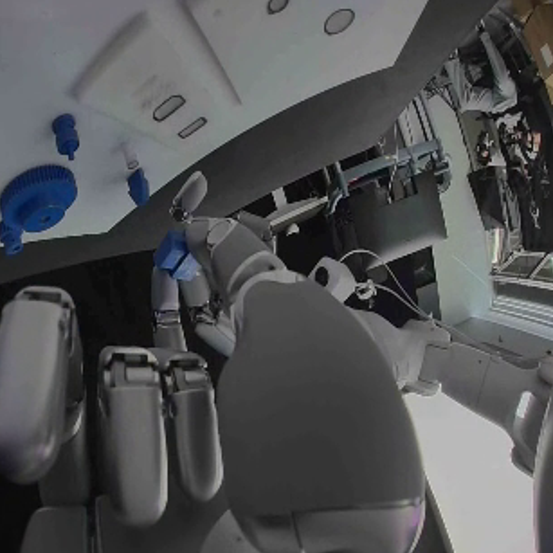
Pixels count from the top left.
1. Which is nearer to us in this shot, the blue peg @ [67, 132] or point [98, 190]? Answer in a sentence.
In the depth comparison of the blue peg @ [67, 132] and point [98, 190], the closer one is the blue peg @ [67, 132].
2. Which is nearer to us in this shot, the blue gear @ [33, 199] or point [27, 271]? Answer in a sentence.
In the depth comparison of the blue gear @ [33, 199] and point [27, 271], the closer one is the blue gear @ [33, 199].
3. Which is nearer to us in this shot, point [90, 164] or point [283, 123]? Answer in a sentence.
In the depth comparison of point [90, 164] and point [283, 123], the closer one is point [90, 164].
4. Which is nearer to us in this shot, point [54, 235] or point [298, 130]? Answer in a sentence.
In the depth comparison of point [54, 235] and point [298, 130], the closer one is point [54, 235].
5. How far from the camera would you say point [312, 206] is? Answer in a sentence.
The camera depth at point [312, 206] is 1613 mm.
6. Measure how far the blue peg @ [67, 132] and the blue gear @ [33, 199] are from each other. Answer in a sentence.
Going straight from the blue peg @ [67, 132] to the blue gear @ [33, 199] covers 55 mm.
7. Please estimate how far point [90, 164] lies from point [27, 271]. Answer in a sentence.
The 3D distance between point [90, 164] and point [27, 271] comes to 207 mm.
